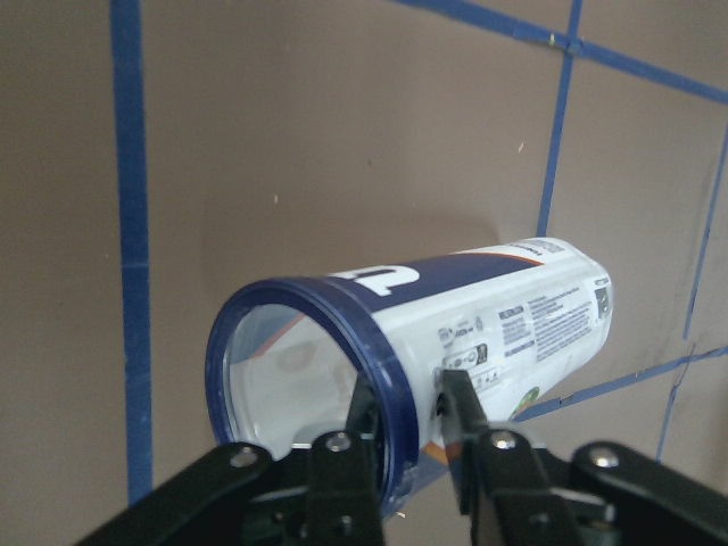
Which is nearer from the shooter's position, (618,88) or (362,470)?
(362,470)

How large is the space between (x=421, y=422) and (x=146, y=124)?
14.0cm

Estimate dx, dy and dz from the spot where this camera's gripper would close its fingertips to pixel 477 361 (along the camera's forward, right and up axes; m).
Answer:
(0.005, 0.021, 0.011)

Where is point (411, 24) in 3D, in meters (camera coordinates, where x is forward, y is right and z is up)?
(0.243, 0.017, 0.113)

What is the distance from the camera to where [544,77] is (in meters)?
0.304

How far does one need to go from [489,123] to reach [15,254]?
0.740 feet

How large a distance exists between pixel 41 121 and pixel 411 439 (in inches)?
5.99

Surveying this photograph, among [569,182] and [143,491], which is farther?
[569,182]

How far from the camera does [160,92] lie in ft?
0.620

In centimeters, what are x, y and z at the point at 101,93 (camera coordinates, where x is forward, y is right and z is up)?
(17.9, -9.1, 6.0)

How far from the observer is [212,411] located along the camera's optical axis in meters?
0.187

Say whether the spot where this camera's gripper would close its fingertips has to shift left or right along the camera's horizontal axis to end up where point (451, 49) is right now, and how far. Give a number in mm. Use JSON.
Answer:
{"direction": "right", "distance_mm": 27}

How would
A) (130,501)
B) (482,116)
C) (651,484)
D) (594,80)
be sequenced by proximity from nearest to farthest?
(651,484) → (130,501) → (482,116) → (594,80)

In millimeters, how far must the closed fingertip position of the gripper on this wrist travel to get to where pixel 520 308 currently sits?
56

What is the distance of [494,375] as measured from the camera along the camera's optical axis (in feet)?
0.559

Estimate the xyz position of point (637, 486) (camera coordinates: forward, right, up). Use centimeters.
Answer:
(9.7, 4.9, -4.0)

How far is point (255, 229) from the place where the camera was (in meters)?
0.222

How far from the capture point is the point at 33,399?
0.189 meters

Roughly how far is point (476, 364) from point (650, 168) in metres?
0.307

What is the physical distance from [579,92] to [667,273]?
0.206 meters

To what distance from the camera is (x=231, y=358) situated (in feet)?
0.600

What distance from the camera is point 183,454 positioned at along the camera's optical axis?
22.7 cm

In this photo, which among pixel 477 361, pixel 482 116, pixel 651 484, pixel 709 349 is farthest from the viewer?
pixel 709 349

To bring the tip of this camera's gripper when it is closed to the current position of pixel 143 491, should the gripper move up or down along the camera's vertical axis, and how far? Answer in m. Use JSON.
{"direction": "down", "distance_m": 0.053}

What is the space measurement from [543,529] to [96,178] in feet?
0.575

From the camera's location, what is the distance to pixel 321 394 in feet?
0.700

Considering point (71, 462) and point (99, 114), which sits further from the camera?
point (71, 462)
